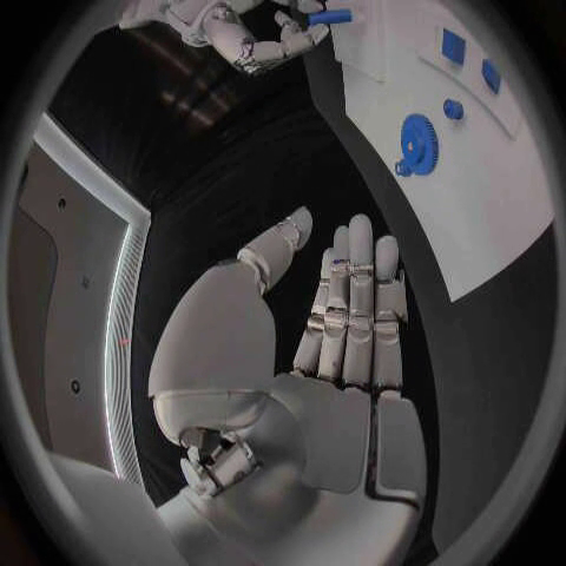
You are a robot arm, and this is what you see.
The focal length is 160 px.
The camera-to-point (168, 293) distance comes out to 97.4 centimeters.
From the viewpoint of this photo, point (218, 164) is 110.3 centimeters away.
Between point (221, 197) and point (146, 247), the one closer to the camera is point (221, 197).
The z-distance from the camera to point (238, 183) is 96.5 centimeters.
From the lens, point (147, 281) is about 112.2 centimeters away.
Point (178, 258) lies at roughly 100.6 centimeters from the camera.
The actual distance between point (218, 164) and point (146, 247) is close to 101.0 centimeters.
